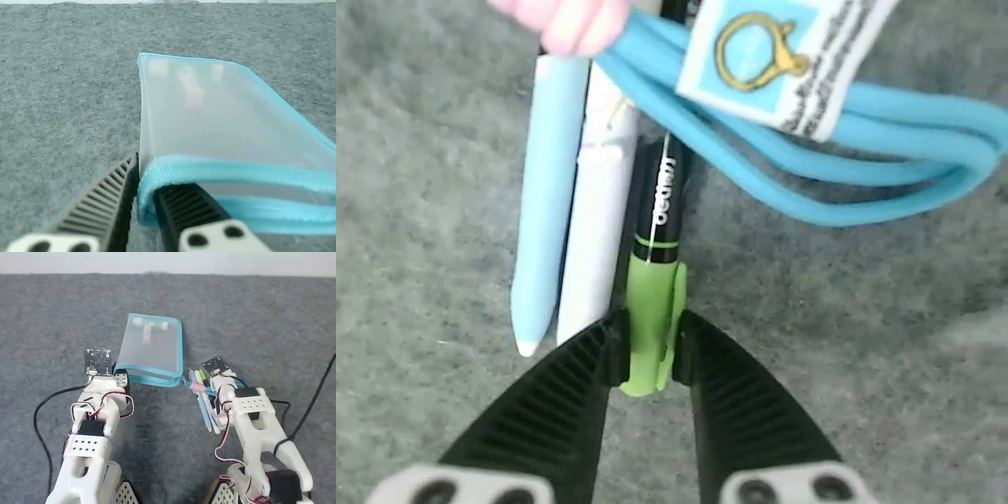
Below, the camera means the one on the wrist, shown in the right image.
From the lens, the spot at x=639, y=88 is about 9.3 centimeters away.
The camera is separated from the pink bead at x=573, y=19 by 8.5 centimeters.
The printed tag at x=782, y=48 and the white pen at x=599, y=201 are 5.0 centimeters apart.
